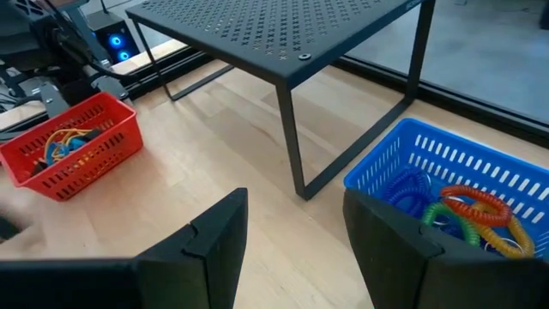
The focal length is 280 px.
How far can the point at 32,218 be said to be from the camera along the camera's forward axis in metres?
0.344

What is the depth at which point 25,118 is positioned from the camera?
20.33 inches

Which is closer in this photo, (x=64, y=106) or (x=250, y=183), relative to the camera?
(x=250, y=183)

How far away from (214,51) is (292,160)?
0.404 feet

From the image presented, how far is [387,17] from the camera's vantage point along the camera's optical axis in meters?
0.245

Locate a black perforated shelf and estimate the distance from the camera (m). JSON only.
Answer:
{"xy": [283, 25], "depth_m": 0.257}

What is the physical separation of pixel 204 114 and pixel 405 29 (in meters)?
2.432

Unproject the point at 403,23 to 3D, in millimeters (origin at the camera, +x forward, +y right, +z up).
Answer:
(2393, 1127, 1117)

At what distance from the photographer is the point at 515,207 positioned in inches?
9.76

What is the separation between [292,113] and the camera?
0.220 m

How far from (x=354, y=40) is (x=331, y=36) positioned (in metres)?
0.020

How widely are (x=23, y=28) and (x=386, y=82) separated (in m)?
0.504

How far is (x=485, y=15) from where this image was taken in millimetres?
2261

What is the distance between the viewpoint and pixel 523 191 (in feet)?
0.780

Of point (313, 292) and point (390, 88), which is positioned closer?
point (313, 292)

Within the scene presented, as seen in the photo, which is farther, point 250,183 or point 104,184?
point 104,184

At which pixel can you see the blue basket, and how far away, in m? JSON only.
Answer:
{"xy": [446, 193], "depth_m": 0.249}

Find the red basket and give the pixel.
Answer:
[74, 150]

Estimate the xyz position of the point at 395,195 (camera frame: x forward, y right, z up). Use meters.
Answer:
(0.275, 0.120, -0.042)

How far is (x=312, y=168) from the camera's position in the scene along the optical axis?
0.335 meters
